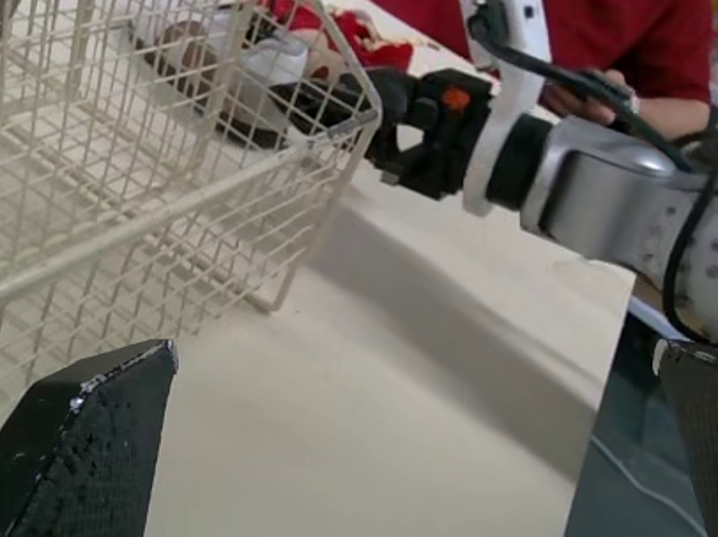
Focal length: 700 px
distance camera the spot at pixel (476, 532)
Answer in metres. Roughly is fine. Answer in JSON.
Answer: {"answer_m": 0.26}
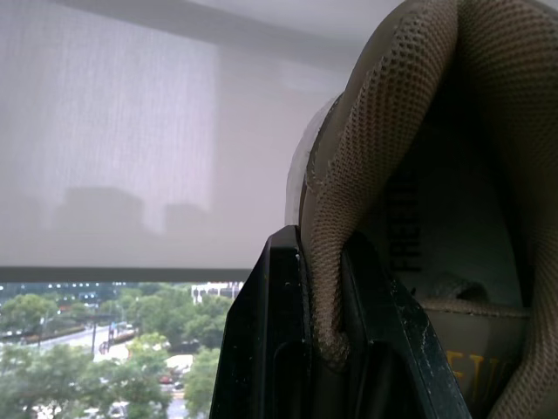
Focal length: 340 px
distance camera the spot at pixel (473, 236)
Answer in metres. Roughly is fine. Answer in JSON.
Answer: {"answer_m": 0.11}
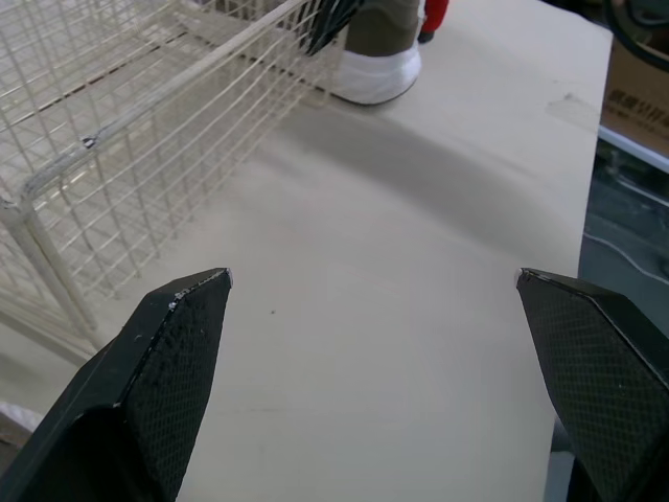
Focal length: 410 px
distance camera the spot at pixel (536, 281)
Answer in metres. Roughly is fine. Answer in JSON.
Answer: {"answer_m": 0.09}
